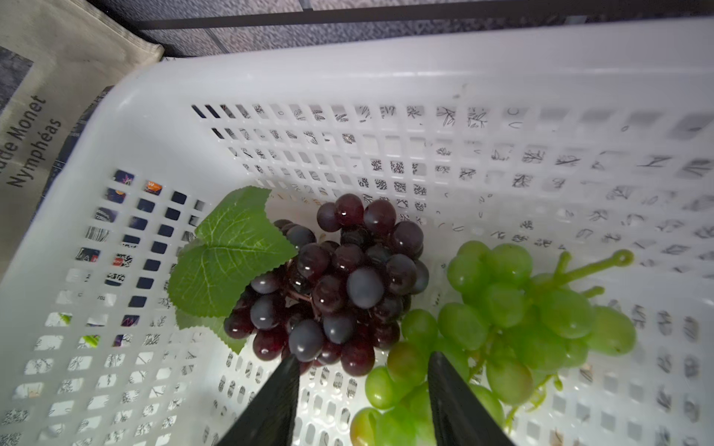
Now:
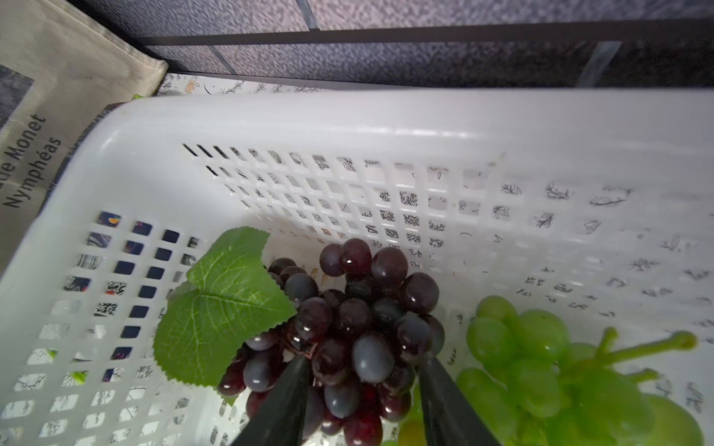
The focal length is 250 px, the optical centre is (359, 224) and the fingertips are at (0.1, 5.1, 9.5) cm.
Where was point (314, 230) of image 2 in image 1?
[311, 190]
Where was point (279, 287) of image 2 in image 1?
[281, 234]
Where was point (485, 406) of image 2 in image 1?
[461, 323]
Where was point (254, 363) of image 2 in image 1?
[260, 304]
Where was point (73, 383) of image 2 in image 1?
[87, 346]
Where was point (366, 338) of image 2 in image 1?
[358, 270]
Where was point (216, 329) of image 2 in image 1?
[225, 273]
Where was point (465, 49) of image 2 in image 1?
[449, 26]
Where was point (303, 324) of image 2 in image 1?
[304, 264]
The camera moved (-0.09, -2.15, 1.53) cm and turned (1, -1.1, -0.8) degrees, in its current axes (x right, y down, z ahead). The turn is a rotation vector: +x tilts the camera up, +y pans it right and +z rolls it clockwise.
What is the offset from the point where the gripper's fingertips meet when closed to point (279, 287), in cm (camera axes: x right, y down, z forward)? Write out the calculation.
In image 1: (281, 234)
Lens distortion: small, but non-square pixels can throw off triangulation
Depth ≈ 11.9 cm
Right of the camera ≈ -3.8 cm
Down from the camera ≈ 2.8 cm
Offset = (right, down, depth) - fingertips = (-3.8, 2.8, 11.9) - (0.1, 5.1, 9.5) = (-3.9, -2.3, 2.4) cm
Between the fingers? no
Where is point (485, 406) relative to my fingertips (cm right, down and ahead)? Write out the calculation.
In image 1: (461, 323)
Lens distortion: small
With the camera's turn undone = (461, 323) rotated by (-1, 1.1, 0.8) degrees = (466, 330)
Disparity in y = 330 - 406 = -76 px
Pixels from centre = 330 - 224 = 106 px
Depth = (focal length · move down - pixels from centre · move ahead) / disparity = (250 · (-2.15) - 106 · 1.53) / (-76) = (-537.5 - 162.18) / (-76) = -699.68 / (-76) = 9.2 cm
Right of the camera ≈ 4.6 cm
Down from the camera ≈ 6.3 cm
Offset = (right, down, depth) - fingertips = (4.6, 6.3, 9.2) - (0.1, 5.1, 9.5) = (4.5, 1.2, -0.3) cm
Between the fingers? maybe
